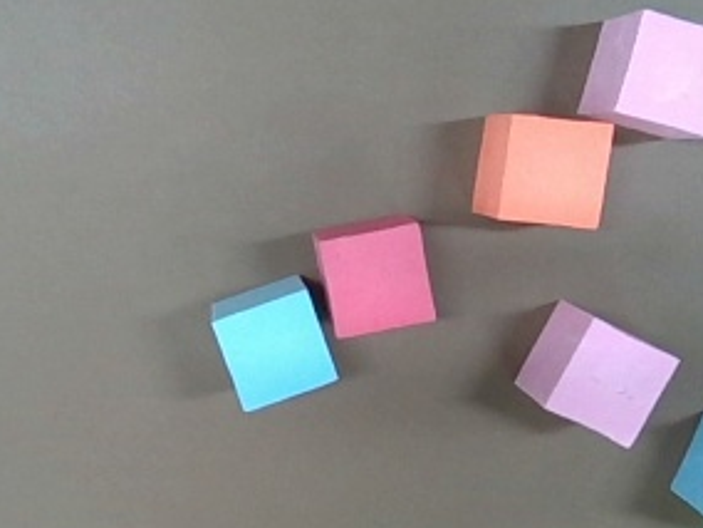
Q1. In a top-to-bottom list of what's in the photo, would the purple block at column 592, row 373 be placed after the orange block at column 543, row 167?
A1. yes

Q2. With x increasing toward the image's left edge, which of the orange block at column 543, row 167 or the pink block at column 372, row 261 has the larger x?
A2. the pink block

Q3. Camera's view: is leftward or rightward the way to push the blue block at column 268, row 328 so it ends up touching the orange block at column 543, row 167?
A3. rightward

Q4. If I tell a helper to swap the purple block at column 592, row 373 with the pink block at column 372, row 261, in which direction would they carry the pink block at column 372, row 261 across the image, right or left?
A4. right

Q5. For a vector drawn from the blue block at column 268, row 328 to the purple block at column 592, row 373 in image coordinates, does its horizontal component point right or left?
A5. right

